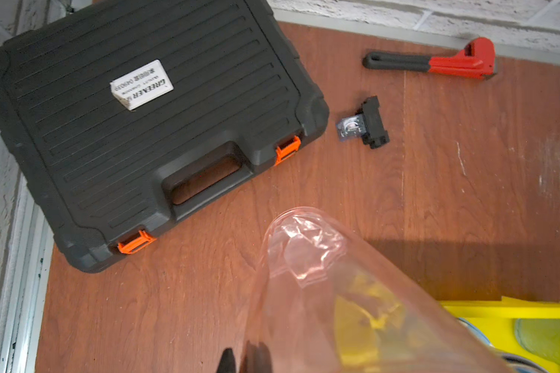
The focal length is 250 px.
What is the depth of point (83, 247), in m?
0.283
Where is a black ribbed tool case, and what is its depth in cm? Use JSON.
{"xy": [143, 110], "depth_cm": 30.4}
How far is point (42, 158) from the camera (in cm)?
28.9
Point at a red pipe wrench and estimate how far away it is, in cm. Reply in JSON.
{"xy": [434, 61], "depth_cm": 41.4}
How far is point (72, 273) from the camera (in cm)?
35.3
